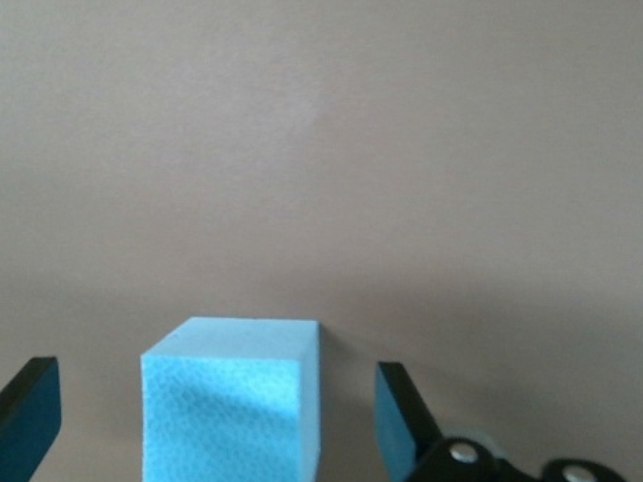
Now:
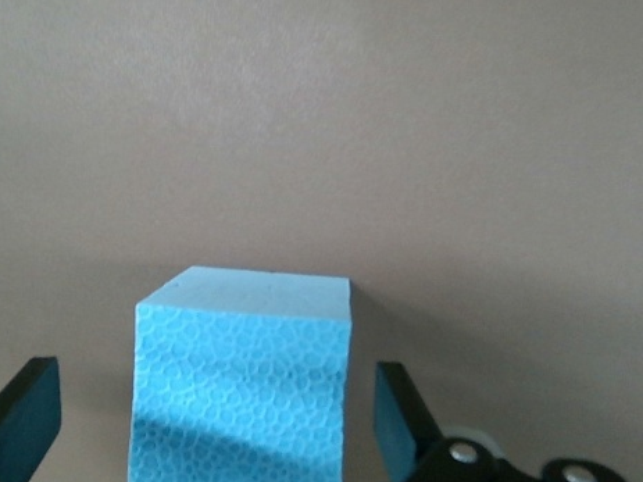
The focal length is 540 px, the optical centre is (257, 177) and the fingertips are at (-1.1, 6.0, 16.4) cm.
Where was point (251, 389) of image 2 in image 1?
[231, 417]
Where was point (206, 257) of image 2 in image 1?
[201, 298]
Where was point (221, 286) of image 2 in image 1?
[210, 334]
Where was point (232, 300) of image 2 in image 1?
[216, 347]
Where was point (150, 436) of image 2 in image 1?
[158, 455]
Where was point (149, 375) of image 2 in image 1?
[154, 409]
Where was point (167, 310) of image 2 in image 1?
[164, 359]
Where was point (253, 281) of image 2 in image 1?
[237, 328]
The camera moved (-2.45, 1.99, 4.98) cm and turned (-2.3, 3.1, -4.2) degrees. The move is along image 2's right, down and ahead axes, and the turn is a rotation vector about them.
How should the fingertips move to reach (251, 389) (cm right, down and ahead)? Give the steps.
Match in image 1: (231, 417)
Lens distortion: small
With the camera's turn undone = (231, 417) rotated by (2.3, -3.1, 4.2) degrees = (186, 389)
Shift in x = 186 - 251 = -65 px
Pixels from centre = 186 - 257 = -71 px
Depth = (focal length * move right - pixels from centre * move ahead) / shift = (540 * (-2.45) - (-71) * 4.98) / (-65) = (-1323 - (-353.58)) / (-65) = -969.42 / (-65) = 14.9 cm
Right of the camera = (x - centre x) * depth / focal length = (251 - 257) * 14.9 / 540 = -0.2 cm
Down from the camera = (y - centre y) * depth / focal length = (389 - 177) * 14.9 / 540 = 5.8 cm
Offset = (right, down, depth) - fingertips = (-0.2, 5.8, 14.9) - (-1.1, 6.0, 16.4) = (0.9, -0.2, -1.5) cm
Between the fingers? yes
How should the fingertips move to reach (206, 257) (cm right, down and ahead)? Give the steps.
Match in image 1: (201, 298)
Lens distortion: small
With the camera's turn undone = (201, 298) rotated by (2.3, -3.1, 4.2) degrees = (164, 271)
Shift in x = 164 - 206 = -42 px
Pixels from centre = 164 - 257 = -93 px
Depth = (focal length * move right - pixels from centre * move ahead) / shift = (540 * (-2.45) - (-93) * 4.98) / (-42) = (-1323 - (-463.14)) / (-42) = -859.86 / (-42) = 20.5 cm
Right of the camera = (x - centre x) * depth / focal length = (206 - 257) * 20.5 / 540 = -1.9 cm
Down from the camera = (y - centre y) * depth / focal length = (257 - 177) * 20.5 / 540 = 3.0 cm
Offset = (right, down, depth) - fingertips = (-1.9, 3.0, 20.5) - (-1.1, 6.0, 16.4) = (-0.8, -3.0, 4.1) cm
Between the fingers? no
